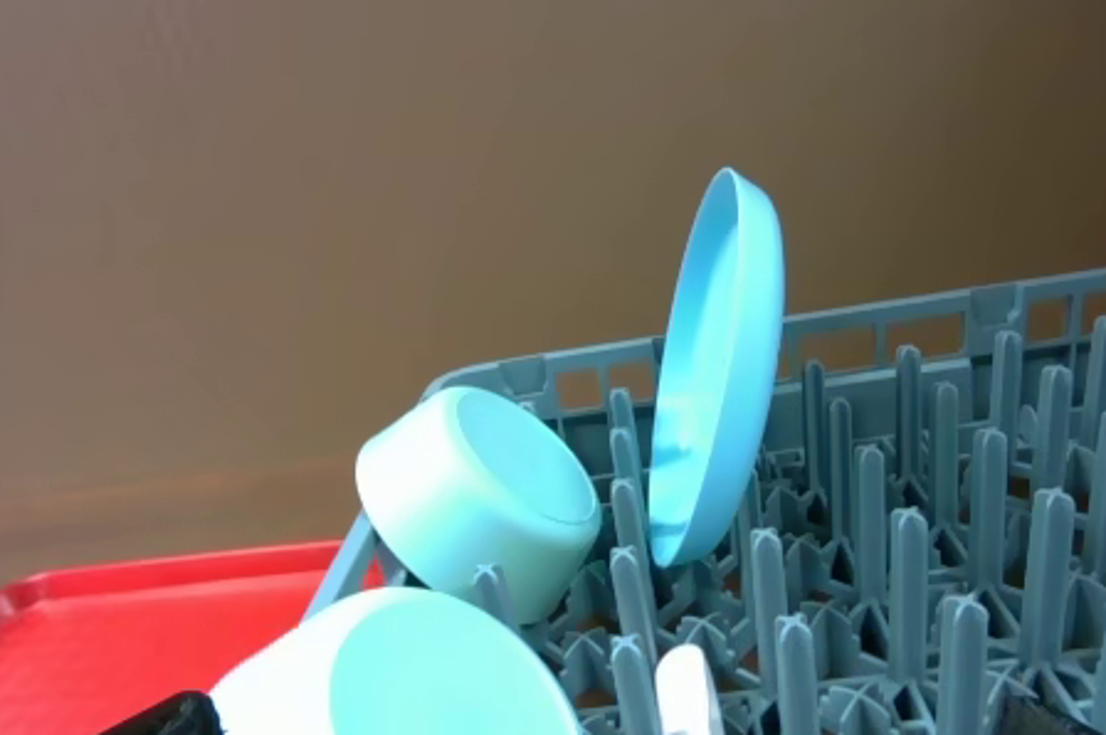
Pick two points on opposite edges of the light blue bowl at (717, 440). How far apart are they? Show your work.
True span ~ 15.5 cm
Opposite edges: (690, 558), (747, 180)
Apparent span = sqrt((747 - 690)**2 + (558 - 180)**2) = 382 px
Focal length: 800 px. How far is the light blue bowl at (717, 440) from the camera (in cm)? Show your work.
Depth = focal length * true span / apparent span = 800 * 15.5 / 382 = 32.5 cm
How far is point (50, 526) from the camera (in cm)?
62.6
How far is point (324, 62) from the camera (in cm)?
53.4
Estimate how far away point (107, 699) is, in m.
0.414
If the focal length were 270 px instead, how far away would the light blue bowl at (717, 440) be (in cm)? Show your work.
Depth = focal length * true span / apparent span = 270 * 15.5 / 382 = 11.0 cm
